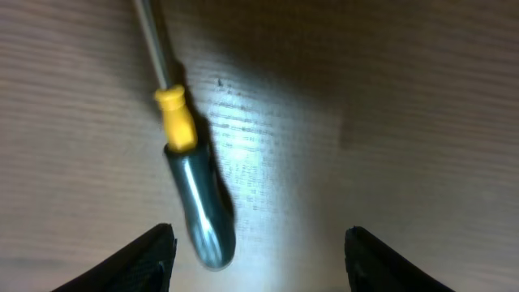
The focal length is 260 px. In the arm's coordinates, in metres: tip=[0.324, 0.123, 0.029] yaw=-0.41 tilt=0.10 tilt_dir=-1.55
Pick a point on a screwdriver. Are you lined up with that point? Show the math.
Screwdriver: pixel (209, 222)
Going straight down, the gripper lands at: (256, 171)
Error right in the image: about -0.023 m
Error up in the image: about -0.018 m
Image right, in the arm's axes = (cos(yaw), sin(yaw)) = (cos(-0.41), sin(-0.41)) = (0.917, -0.399)
Image up, in the arm's axes = (-sin(yaw), cos(yaw)) = (0.399, 0.917)
Move = error right * image right + error up * image up = -0.023 * (0.917, -0.399) + (-0.018) * (0.399, 0.917) = (-0.028, -0.007) m
Target = tip + move = (0.324, 0.123) + (-0.028, -0.007) = (0.296, 0.116) m
Distance to move = sqrt((-0.028)^2 + (-0.007)^2) = 0.029 m
Lined up (within 0.02 m)? 0.029 >= 0.02, so no
